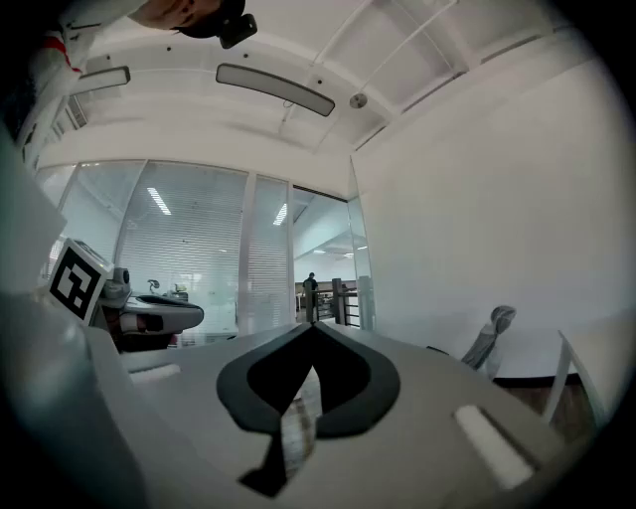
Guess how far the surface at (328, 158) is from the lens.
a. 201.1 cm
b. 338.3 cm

a. 201.1 cm

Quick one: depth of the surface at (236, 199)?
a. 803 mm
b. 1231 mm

b. 1231 mm

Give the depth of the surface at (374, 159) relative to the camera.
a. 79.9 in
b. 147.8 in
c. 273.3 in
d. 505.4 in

a. 79.9 in

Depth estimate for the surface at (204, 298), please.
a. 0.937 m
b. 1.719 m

a. 0.937 m

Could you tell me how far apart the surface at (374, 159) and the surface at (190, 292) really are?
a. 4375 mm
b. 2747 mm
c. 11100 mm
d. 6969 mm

b. 2747 mm

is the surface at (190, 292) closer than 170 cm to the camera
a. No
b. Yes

b. Yes

